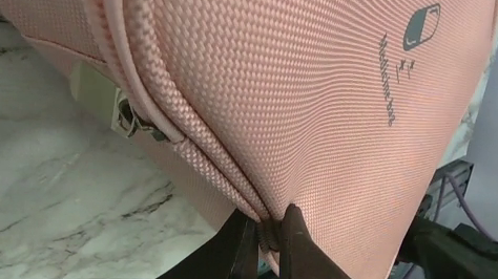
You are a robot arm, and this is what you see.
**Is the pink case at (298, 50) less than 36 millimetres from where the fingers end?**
no

